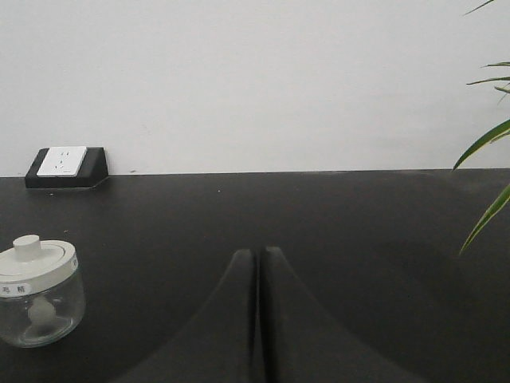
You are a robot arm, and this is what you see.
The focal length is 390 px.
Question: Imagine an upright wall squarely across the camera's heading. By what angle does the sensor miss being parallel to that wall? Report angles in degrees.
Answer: roughly 20 deg

